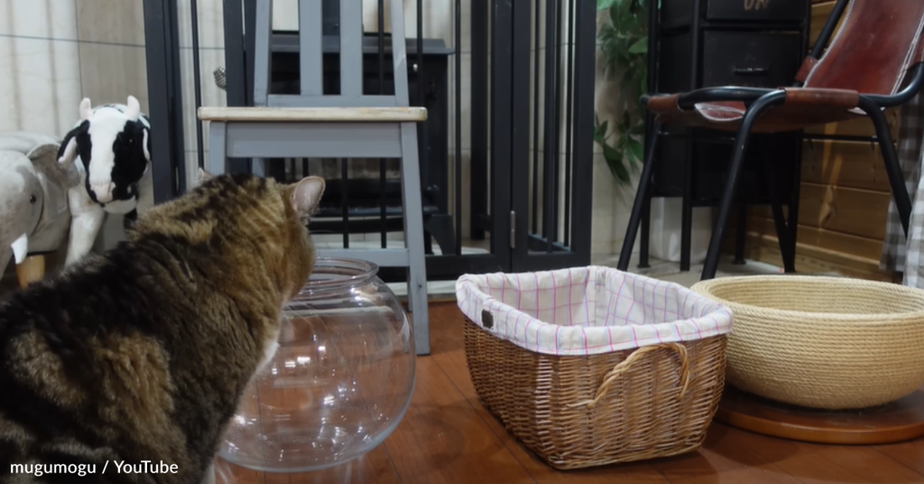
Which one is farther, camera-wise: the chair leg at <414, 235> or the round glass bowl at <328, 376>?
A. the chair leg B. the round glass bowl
A

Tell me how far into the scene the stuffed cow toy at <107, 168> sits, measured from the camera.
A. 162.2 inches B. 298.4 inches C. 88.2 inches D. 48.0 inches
C

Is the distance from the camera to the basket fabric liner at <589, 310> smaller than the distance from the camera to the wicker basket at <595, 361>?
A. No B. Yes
A

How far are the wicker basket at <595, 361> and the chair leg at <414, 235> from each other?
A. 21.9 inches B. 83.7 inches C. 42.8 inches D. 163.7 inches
A

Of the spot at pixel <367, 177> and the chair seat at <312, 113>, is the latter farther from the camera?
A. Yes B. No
B

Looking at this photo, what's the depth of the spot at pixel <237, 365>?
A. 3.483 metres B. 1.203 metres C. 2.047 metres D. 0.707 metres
B

